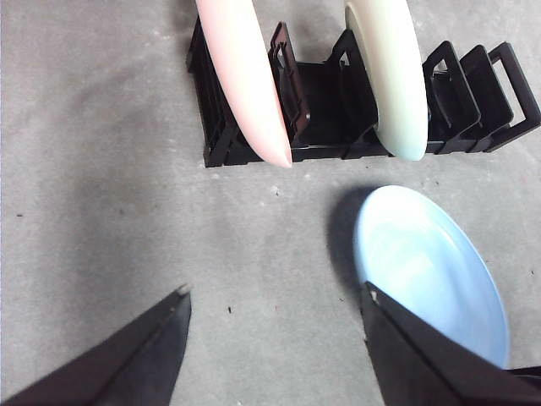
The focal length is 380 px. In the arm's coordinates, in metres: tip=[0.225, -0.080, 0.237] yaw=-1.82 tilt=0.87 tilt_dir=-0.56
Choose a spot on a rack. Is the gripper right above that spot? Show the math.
Rack: at (330, 109)
Going straight down, the gripper lands at: (187, 355)
Error right in the picture: about 0.128 m
Error up in the picture: about 0.252 m
Picture right, in the arm's axes = (cos(yaw), sin(yaw)) = (cos(-1.82), sin(-1.82)) = (-0.247, -0.969)
Picture up, in the arm's axes = (-sin(yaw), cos(yaw)) = (0.969, -0.247)
Move = error right * picture right + error up * picture up = 0.128 * (-0.247, -0.969) + 0.252 * (0.969, -0.247) = (0.213, -0.186) m
Goal = tip + move = (0.225, -0.080) + (0.213, -0.186) = (0.438, -0.266) m
Length of the move = sqrt(0.213^2 + (-0.186)^2) = 0.283 m
Lined up (within 0.02 m)? 0.283 >= 0.02, so no
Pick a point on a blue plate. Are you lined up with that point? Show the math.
Blue plate: at (414, 253)
Going straight down, the gripper lands at: (187, 355)
Error right in the picture: about 0.237 m
Error up in the picture: about 0.109 m
Picture right, in the arm's axes = (cos(yaw), sin(yaw)) = (cos(-1.82), sin(-1.82)) = (-0.247, -0.969)
Picture up, in the arm's axes = (-sin(yaw), cos(yaw)) = (0.969, -0.247)
Move = error right * picture right + error up * picture up = 0.237 * (-0.247, -0.969) + 0.109 * (0.969, -0.247) = (0.047, -0.257) m
Goal = tip + move = (0.225, -0.080) + (0.047, -0.257) = (0.272, -0.337) m
Length of the move = sqrt(0.047^2 + (-0.257)^2) = 0.261 m
Lined up (within 0.02 m)? 0.261 >= 0.02, so no
